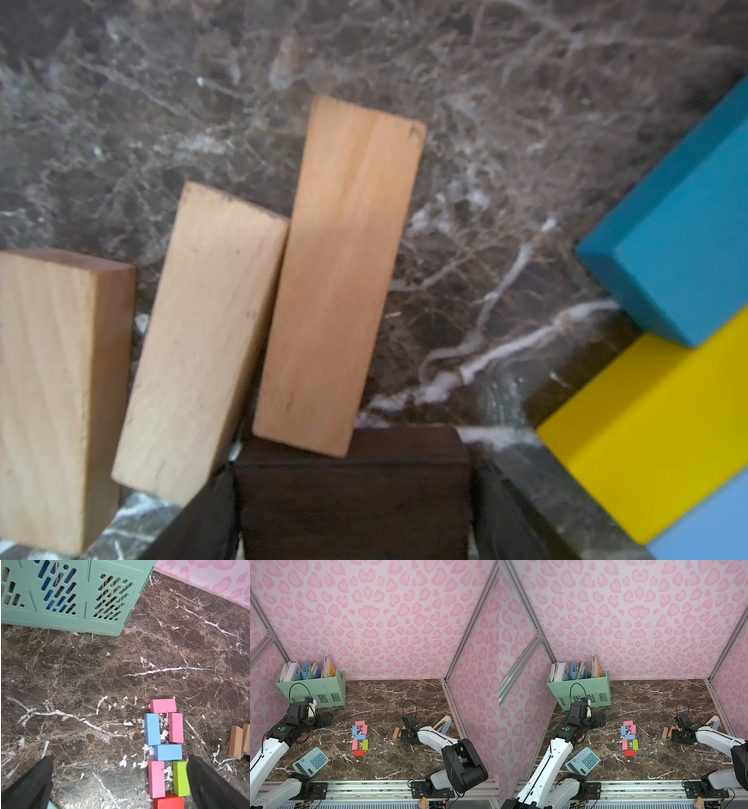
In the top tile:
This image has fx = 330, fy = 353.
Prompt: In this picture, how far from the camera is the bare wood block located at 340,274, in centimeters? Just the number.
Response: 7.4

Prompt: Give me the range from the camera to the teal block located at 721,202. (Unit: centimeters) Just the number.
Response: 6.8

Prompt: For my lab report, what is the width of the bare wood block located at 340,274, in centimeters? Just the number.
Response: 2.5

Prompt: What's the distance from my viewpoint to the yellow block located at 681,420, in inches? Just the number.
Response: 3.0

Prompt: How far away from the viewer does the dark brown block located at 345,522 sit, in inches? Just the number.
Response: 3.3

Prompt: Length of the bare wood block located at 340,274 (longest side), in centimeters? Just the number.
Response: 7.4

